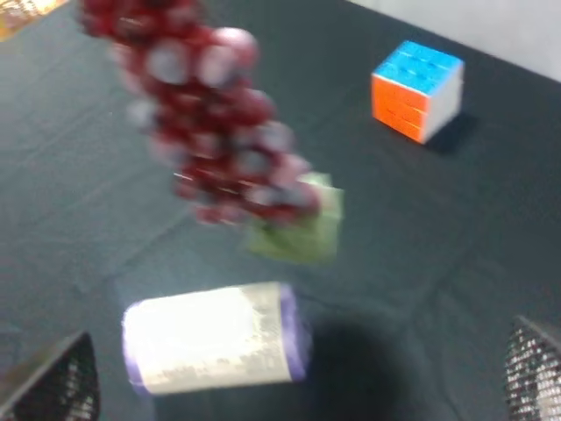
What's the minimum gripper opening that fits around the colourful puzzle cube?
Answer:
Around 0.086 metres
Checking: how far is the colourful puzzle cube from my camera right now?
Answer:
Around 0.427 metres
